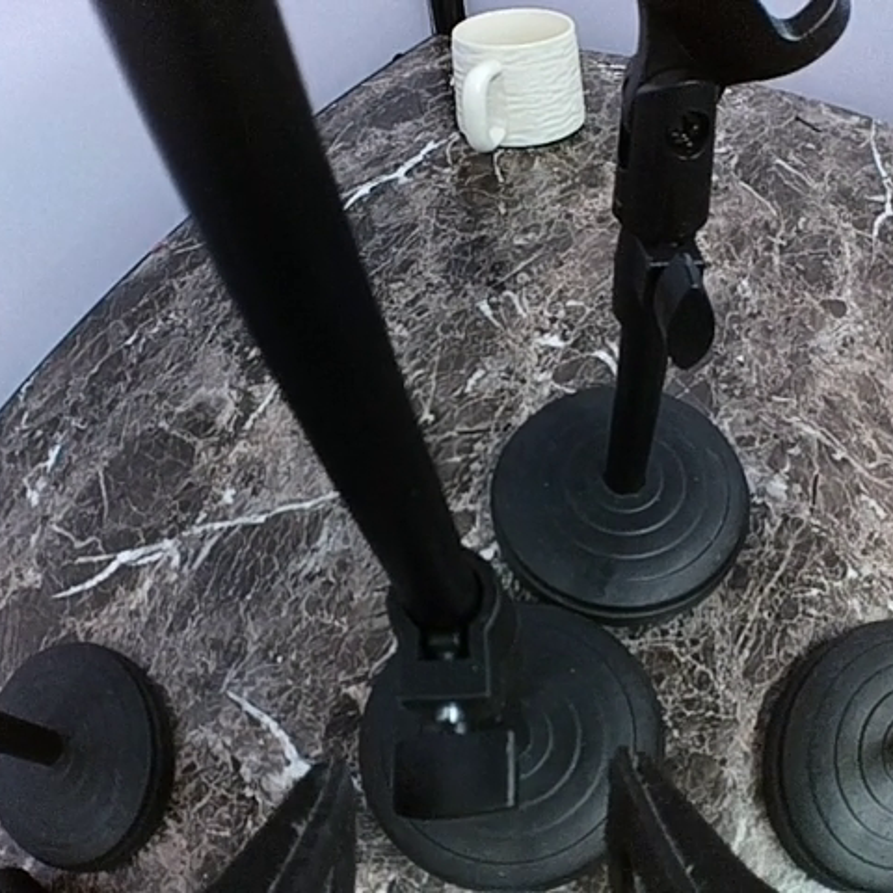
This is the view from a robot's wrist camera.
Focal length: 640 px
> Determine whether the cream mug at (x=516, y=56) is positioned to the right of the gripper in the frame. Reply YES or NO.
YES
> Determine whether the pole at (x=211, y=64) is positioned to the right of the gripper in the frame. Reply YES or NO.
NO
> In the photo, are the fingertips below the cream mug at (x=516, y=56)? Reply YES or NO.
YES
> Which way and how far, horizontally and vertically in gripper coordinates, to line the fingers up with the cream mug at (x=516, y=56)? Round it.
right 1 inch, then up 7 inches
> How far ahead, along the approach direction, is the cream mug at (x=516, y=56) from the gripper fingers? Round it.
around 16 inches
